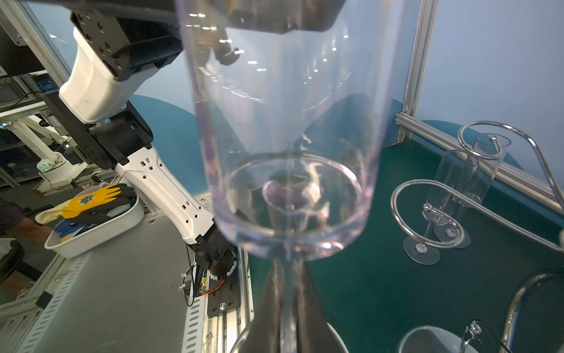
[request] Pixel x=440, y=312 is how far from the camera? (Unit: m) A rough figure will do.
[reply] Approximately 0.37 metres.
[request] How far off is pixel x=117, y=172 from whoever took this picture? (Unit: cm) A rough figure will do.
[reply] That's 33 centimetres.
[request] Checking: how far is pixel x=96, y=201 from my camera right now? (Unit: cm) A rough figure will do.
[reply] It's roughly 61 centimetres from the lens.
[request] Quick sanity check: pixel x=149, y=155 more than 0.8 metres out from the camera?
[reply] no
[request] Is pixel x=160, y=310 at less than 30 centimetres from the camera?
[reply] no
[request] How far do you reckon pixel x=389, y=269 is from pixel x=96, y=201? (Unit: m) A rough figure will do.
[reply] 0.84 metres
